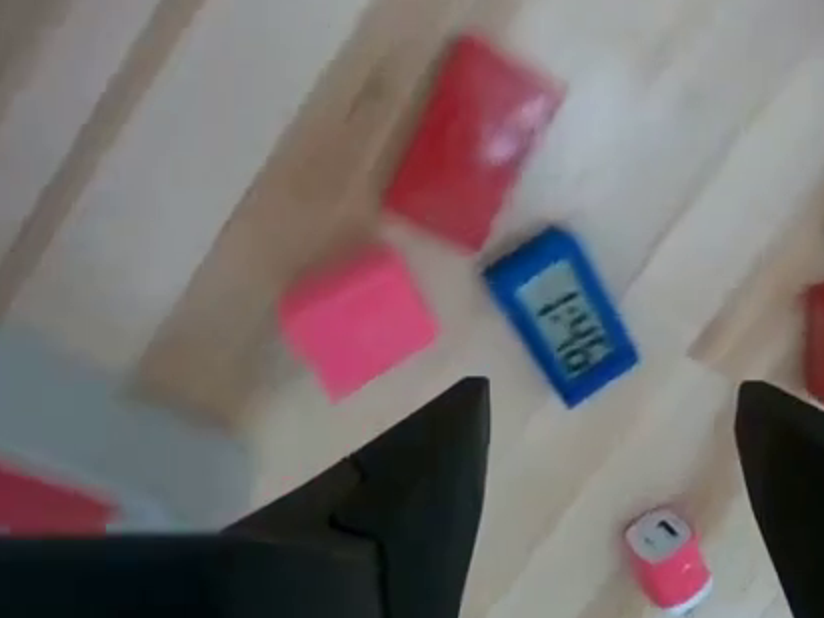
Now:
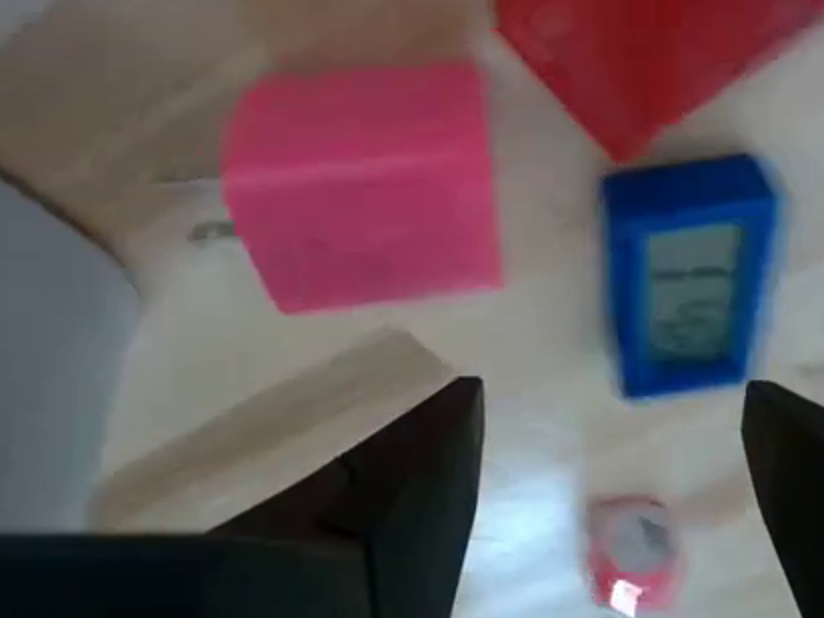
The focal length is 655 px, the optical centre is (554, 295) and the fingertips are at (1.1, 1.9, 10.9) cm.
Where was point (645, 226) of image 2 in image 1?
[513, 283]
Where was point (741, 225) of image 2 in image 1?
[567, 261]
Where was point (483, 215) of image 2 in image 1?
[416, 301]
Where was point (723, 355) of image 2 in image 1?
[614, 349]
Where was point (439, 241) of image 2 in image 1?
[396, 324]
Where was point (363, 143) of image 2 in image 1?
[347, 280]
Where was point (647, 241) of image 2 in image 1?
[520, 292]
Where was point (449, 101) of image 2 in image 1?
[377, 254]
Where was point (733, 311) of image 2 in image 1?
[600, 317]
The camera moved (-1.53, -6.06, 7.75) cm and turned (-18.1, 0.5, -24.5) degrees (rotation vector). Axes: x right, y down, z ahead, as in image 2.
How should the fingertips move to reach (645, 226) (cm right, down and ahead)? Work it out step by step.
Match in image 1: (513, 283)
Lens distortion: small
Without the rotation = (513, 283) rotated by (18.1, -0.5, 24.5) degrees = (560, 55)
Parallax in y = 55 - 226 = -171 px
Pixels from centre = 55 - 295 = -240 px
Depth = (focal length * move down - pixels from centre * move ahead) / parallax = (655 * (-6.06) - (-240) * 7.75) / (-171) = (-3969.3 - (-1860)) / (-171) = -2109.3 / (-171) = 12.3 cm
Right of the camera = (x - centre x) * depth / focal length = (645 - 554) * 12.3 / 655 = 1.7 cm
Down from the camera = (y - centre y) * depth / focal length = (226 - 295) * 12.3 / 655 = -1.3 cm
Offset = (right, down, depth) - fingertips = (1.7, -1.3, 12.3) - (1.1, 1.9, 10.9) = (0.6, -3.2, 1.4) cm
If I closed now, would that point be between the fingertips? no
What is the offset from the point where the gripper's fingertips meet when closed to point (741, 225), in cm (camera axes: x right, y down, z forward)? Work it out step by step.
Match in image 1: (567, 261)
Lens distortion: small
Without the rotation = (567, 261) rotated by (18.1, -0.5, 24.5) degrees = (622, 58)
Parallax in y = 58 - 225 = -167 px
Pixels from centre = 58 - 295 = -237 px
Depth = (focal length * move down - pixels from centre * move ahead) / parallax = (655 * (-6.06) - (-237) * 7.75) / (-167) = (-3969.3 - (-1836.75)) / (-167) = -2132.55 / (-167) = 12.8 cm
Right of the camera = (x - centre x) * depth / focal length = (741 - 554) * 12.8 / 655 = 3.7 cm
Down from the camera = (y - centre y) * depth / focal length = (225 - 295) * 12.8 / 655 = -1.4 cm
Offset = (right, down, depth) - fingertips = (3.7, -1.4, 12.8) - (1.1, 1.9, 10.9) = (2.6, -3.3, 1.9) cm
If I closed now, would that point be between the fingertips? no
